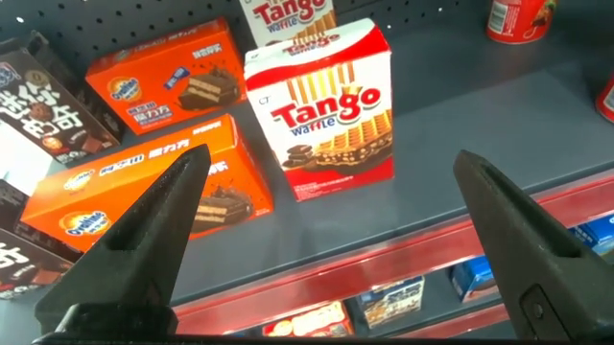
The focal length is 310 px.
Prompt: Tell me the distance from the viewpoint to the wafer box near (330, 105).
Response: Approximately 23.1 centimeters.

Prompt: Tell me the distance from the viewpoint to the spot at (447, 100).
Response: Approximately 36.0 centimeters.

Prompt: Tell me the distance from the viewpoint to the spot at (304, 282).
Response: Approximately 27.5 centimeters.

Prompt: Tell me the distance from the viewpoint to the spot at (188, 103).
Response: Approximately 41.2 centimeters.

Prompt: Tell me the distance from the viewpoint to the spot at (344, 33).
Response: Approximately 22.4 centimeters.

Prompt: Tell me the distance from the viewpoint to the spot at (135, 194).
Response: Approximately 25.1 centimeters.

